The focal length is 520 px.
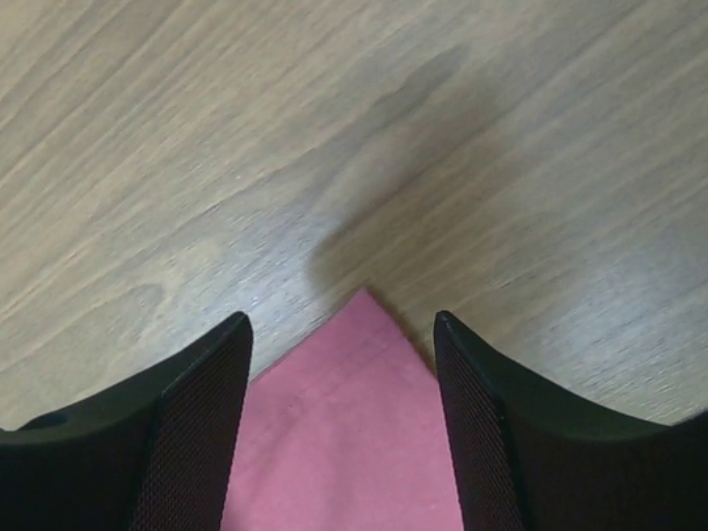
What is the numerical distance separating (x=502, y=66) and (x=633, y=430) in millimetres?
122

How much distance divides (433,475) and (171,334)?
0.365 feet

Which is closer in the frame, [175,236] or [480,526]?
[480,526]

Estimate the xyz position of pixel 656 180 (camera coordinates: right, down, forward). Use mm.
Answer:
(92, -26, 154)

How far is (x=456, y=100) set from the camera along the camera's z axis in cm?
16.0

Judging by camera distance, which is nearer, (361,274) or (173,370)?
(173,370)

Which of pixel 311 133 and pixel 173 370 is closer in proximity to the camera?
pixel 173 370

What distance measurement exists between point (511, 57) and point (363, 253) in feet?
0.254

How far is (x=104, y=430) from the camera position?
7.1 centimetres

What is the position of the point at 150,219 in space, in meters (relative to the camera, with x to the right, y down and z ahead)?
(-0.074, -0.017, 0.188)

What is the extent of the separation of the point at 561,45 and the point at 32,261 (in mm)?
205

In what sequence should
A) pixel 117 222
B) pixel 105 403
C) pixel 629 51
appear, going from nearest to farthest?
1. pixel 105 403
2. pixel 629 51
3. pixel 117 222

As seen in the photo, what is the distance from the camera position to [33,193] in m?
0.195

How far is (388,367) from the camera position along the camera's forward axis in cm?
18.3

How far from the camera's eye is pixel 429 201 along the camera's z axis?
0.551 ft

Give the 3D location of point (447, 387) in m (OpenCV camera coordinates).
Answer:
(0.023, 0.030, 0.129)

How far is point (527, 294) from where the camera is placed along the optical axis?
169 mm

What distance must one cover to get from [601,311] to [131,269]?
0.167m

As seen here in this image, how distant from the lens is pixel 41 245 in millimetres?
199

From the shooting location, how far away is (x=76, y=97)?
0.183 metres

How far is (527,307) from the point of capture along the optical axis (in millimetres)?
170

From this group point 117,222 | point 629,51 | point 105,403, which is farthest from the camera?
point 117,222

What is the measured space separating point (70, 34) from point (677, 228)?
0.212 m
